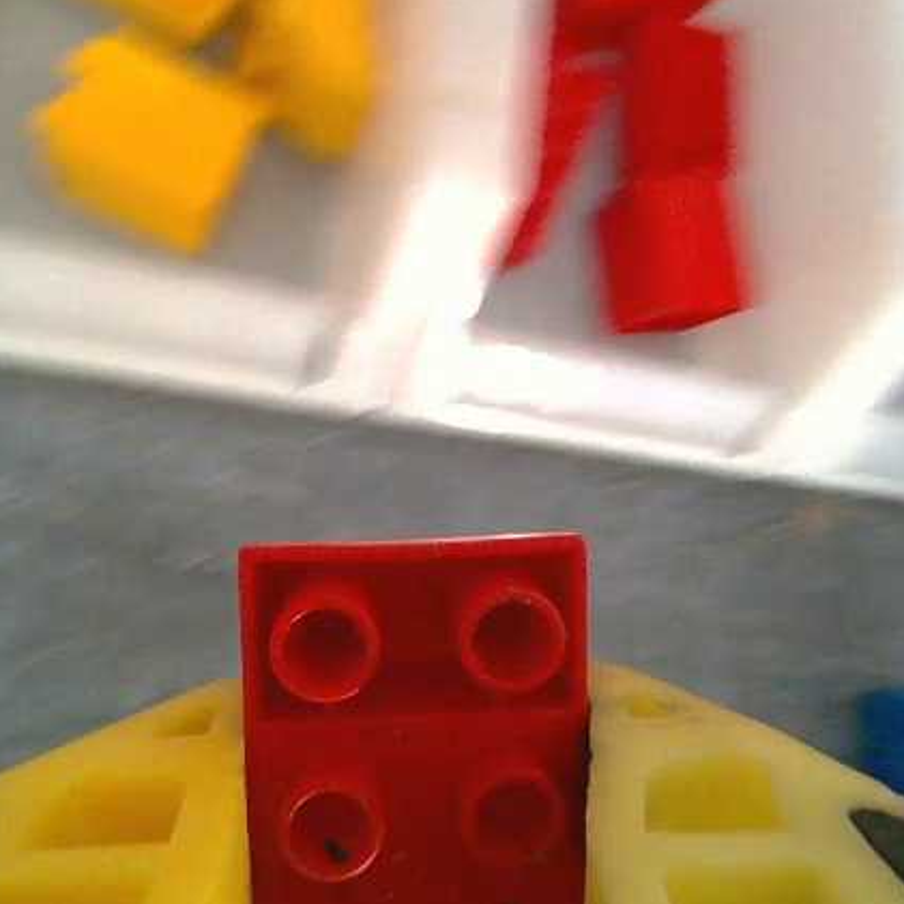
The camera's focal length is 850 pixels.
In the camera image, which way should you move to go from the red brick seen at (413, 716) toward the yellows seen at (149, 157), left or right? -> left
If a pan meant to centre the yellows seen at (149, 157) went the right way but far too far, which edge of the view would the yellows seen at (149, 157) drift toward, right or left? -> right
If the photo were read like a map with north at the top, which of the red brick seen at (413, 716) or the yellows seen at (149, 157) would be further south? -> the red brick
